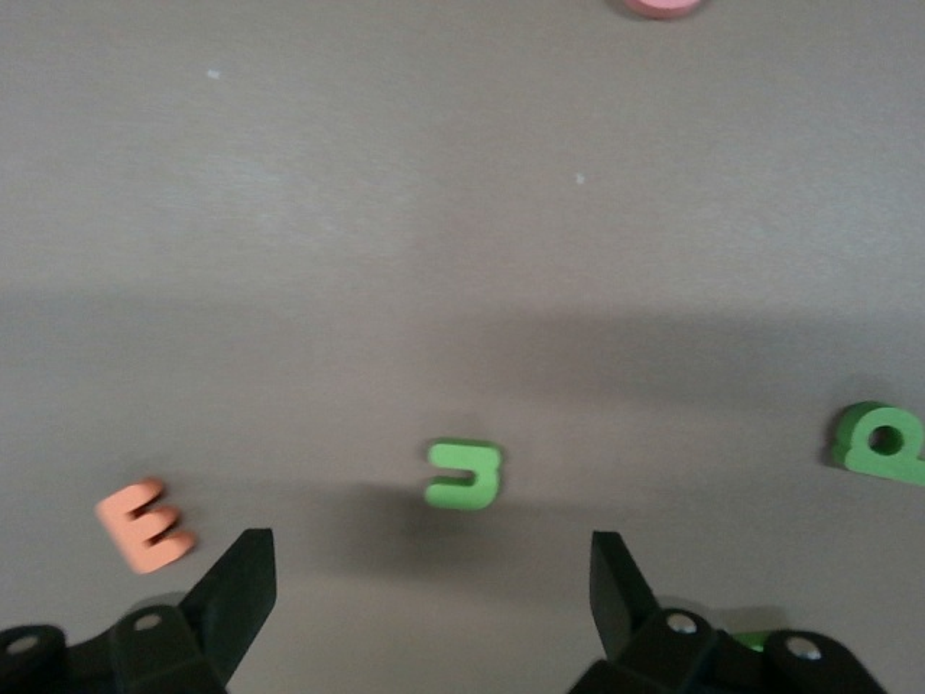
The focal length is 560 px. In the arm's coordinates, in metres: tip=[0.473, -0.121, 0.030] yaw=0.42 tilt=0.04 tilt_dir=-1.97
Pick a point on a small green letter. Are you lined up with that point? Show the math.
Small green letter: at (473, 492)
Going straight down, the gripper lands at: (441, 511)
Error right in the image: about 0.011 m
Error up in the image: about 0.010 m
Image right, in the arm's axes = (cos(yaw), sin(yaw)) = (cos(0.42), sin(0.42)) = (0.913, 0.408)
Image up, in the arm's axes = (-sin(yaw), cos(yaw)) = (-0.408, 0.913)
Move = error right * image right + error up * image up = 0.011 * (0.913, 0.408) + 0.010 * (-0.408, 0.913) = (0.006, 0.014) m
New position = tip + move = (0.473, -0.121) + (0.006, 0.014) = (0.479, -0.107) m
Distance to move = sqrt(0.006^2 + 0.014^2) = 0.015 m
Lined up (within 0.02 m)? 0.015 < 0.02, so yes
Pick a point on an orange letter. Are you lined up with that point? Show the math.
Orange letter: at (136, 528)
Going straight down, the gripper lands at: (441, 511)
Error right in the image: about -0.111 m
Error up in the image: about -0.003 m
Image right, in the arm's axes = (cos(yaw), sin(yaw)) = (cos(0.42), sin(0.42)) = (0.913, 0.408)
Image up, in the arm's axes = (-sin(yaw), cos(yaw)) = (-0.408, 0.913)
Move = error right * image right + error up * image up = -0.111 * (0.913, 0.408) + (-0.003) * (-0.408, 0.913) = (-0.100, -0.048) m
New position = tip + move = (0.473, -0.121) + (-0.100, -0.048) = (0.373, -0.169) m
Distance to move = sqrt((-0.100)^2 + (-0.048)^2) = 0.111 m
Lined up (within 0.02 m)? 0.111 >= 0.02, so no
